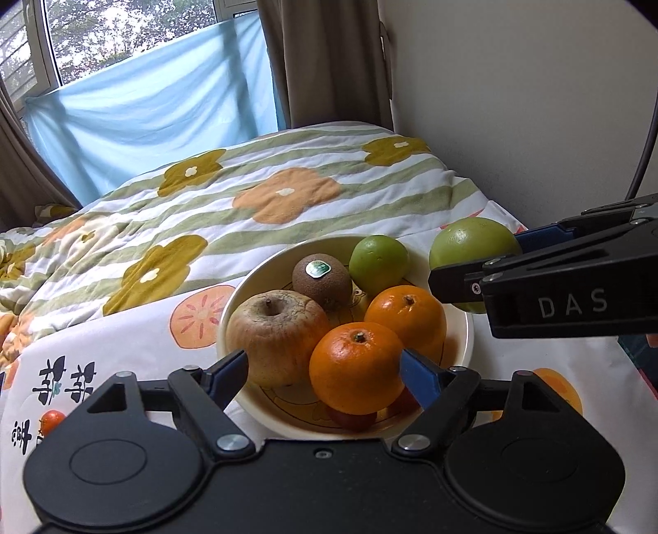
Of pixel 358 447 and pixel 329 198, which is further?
pixel 329 198

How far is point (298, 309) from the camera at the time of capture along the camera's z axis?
0.202 m

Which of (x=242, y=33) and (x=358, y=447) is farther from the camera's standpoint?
(x=242, y=33)

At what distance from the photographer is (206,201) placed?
2.746 feet

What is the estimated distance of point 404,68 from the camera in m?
1.011

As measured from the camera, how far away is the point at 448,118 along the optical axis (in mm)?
918

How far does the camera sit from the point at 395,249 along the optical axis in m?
0.254

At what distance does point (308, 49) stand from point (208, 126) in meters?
0.607

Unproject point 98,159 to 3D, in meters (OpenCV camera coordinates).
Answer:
(-1.153, -0.644, 1.158)

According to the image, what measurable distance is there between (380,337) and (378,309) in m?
0.046

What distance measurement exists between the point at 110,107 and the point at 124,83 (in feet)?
0.455

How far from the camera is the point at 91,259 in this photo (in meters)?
0.748

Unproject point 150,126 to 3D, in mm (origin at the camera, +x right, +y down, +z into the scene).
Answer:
(-840, -775, 1171)

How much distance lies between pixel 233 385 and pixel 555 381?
247mm

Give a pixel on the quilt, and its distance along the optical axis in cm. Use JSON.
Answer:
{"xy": [256, 193], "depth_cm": 82.0}

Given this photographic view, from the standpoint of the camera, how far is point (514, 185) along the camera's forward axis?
0.754 meters

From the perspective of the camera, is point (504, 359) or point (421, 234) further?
point (421, 234)

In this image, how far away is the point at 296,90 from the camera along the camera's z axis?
1157mm
